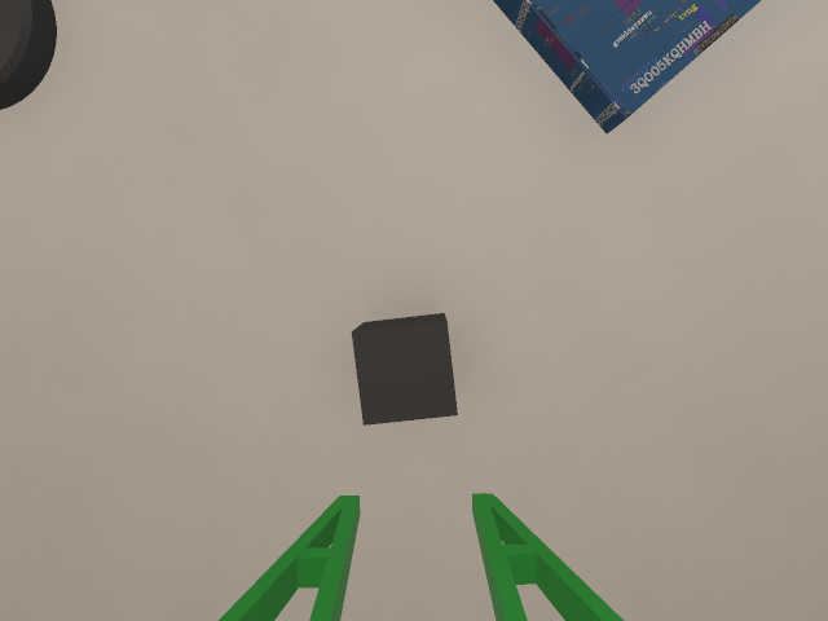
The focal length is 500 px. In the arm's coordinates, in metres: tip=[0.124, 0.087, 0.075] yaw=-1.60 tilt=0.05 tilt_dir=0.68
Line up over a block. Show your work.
Block: at (404, 369)
Spot straight below the gripper: (422, 393)
Error right in the picture ≈ -0.008 m
Error up in the picture ≈ 0.012 m
Picture right, in the arm's axes = (cos(yaw), sin(yaw)) = (cos(-1.60), sin(-1.60)) = (-0.029, -1.000)
Picture up, in the arm's axes = (-sin(yaw), cos(yaw)) = (1.000, -0.029)
Move = error right × picture right + error up × picture up = -0.008 × (-0.029, -1.000) + 0.012 × (1.000, -0.029) = (0.012, 0.008) m
Goal = tip + move = (0.124, 0.087) + (0.012, 0.008) = (0.136, 0.095) m
Distance to move = √(0.012² + 0.008²) = 0.014 m
Lined up before the move (within 0.02 m)? 0.014 < 0.02, so yes
